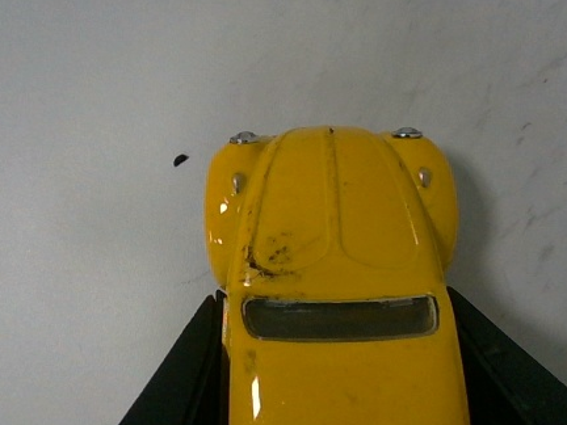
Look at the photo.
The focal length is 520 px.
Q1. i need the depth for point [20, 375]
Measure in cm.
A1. 11.7cm.

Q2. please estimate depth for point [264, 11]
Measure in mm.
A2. 133mm.

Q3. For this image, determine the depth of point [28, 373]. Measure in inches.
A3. 4.6in.

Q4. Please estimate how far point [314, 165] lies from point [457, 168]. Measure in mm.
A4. 44mm.

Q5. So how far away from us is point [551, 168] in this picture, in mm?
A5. 118mm.

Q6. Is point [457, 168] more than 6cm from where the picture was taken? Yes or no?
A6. Yes.

